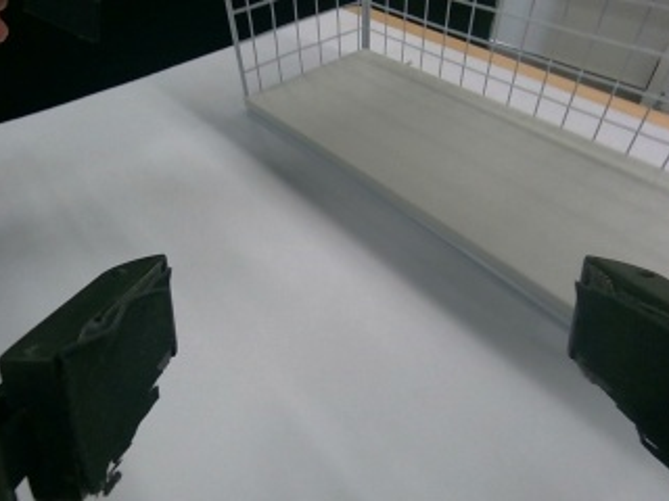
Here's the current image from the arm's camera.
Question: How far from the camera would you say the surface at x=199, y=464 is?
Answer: 0.214 metres

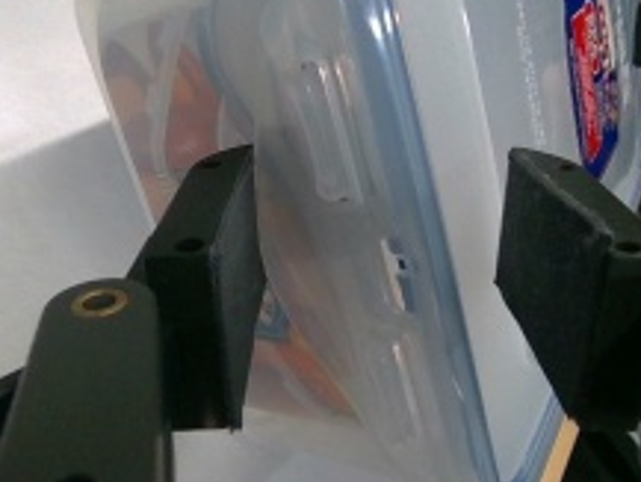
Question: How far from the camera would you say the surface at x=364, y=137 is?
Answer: 0.097 metres

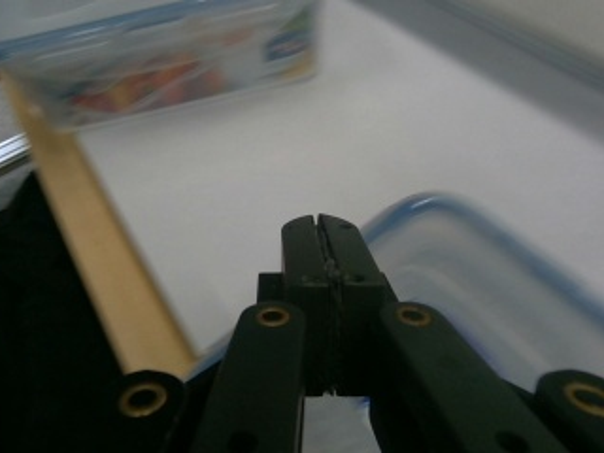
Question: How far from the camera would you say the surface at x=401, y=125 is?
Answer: 0.245 metres

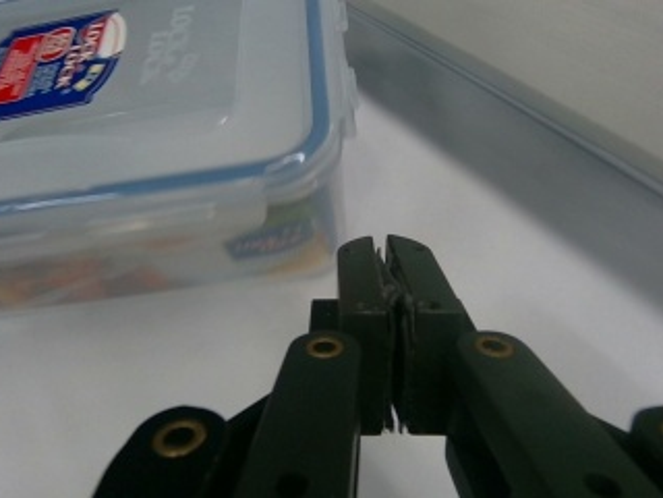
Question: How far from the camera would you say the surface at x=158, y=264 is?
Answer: 0.169 metres

